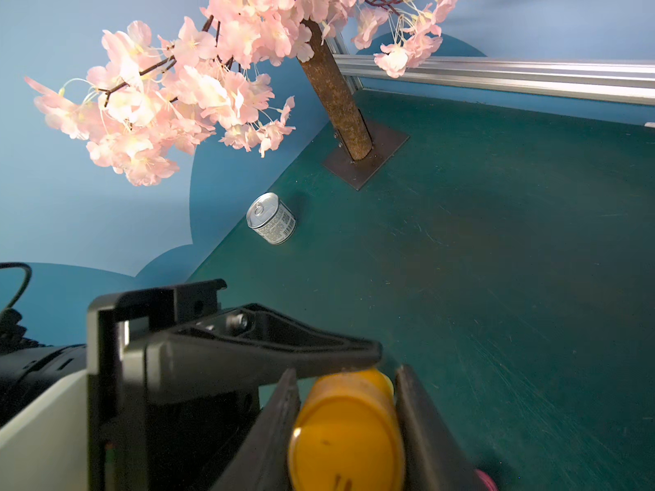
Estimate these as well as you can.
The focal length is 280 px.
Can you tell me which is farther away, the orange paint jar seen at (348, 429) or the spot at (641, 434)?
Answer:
the spot at (641, 434)
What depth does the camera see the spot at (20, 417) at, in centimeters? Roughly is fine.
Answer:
9 centimeters
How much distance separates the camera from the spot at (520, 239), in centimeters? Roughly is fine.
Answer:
34 centimeters
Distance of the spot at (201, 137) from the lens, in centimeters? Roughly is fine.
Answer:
34 centimeters
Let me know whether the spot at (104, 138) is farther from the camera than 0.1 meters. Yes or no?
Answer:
yes
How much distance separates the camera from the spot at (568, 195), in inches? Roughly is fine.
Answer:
13 inches
